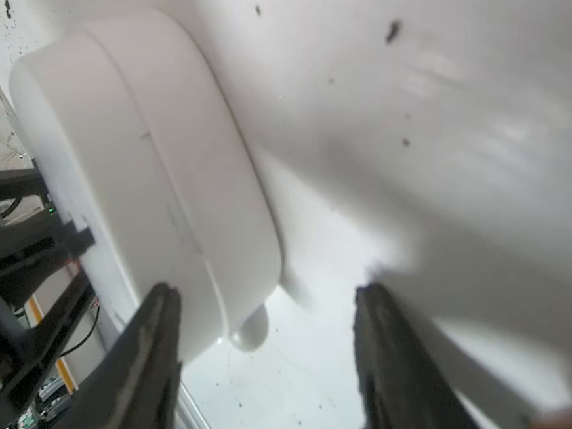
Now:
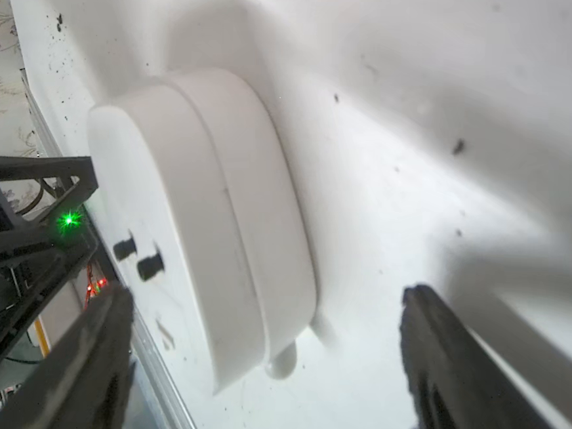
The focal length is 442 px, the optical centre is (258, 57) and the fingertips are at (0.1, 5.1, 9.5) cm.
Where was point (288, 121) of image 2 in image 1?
[218, 53]
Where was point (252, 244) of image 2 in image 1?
[188, 198]
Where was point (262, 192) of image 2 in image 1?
[193, 139]
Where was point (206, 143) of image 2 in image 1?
[119, 89]
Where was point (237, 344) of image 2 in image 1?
[194, 315]
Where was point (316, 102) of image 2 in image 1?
[239, 21]
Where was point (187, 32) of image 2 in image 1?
out of view
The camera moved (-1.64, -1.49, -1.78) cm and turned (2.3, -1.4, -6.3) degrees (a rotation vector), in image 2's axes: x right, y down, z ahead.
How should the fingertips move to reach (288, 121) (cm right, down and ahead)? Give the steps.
Match in image 1: (218, 53)
Lens distortion: small
With the camera's turn undone = (218, 53) rotated by (-2.3, 1.4, 6.3) degrees = (229, 67)
Disparity in x = 229 - 288 = -59 px
Pixels from centre = 229 - 258 = -29 px
Depth = (focal length * move right - pixels from centre * move ahead) / disparity = (442 * (-1.64) - (-29) * (-1.78)) / (-59) = (-724.88 - 51.62) / (-59) = -776.5 / (-59) = 13.2 cm
Right of the camera = (x - centre x) * depth / focal length = (288 - 258) * 13.2 / 442 = 0.9 cm
Down from the camera = (y - centre y) * depth / focal length = (121 - 57) * 13.2 / 442 = 1.9 cm
From the fingertips = (right, down, depth) - fingertips = (0.9, 1.9, 13.2) - (0.1, 5.1, 9.5) = (0.8, -3.2, 3.7) cm
Between the fingers? no
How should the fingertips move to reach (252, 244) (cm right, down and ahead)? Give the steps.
Match in image 1: (188, 198)
Lens distortion: small
With the camera's turn undone = (188, 198) rotated by (-2.3, 1.4, 6.3) degrees = (182, 209)
Disparity in x = 182 - 252 = -70 px
Pixels from centre = 182 - 258 = -76 px
Depth = (focal length * move right - pixels from centre * move ahead) / disparity = (442 * (-1.64) - (-76) * (-1.78)) / (-70) = (-724.88 - 135.28) / (-70) = -860.16 / (-70) = 12.3 cm
Right of the camera: about -0.2 cm
Down from the camera: about 4.9 cm
From the fingertips = (right, down, depth) - fingertips = (-0.2, 4.9, 12.3) - (0.1, 5.1, 9.5) = (-0.3, -0.2, 2.8) cm
Between the fingers? no
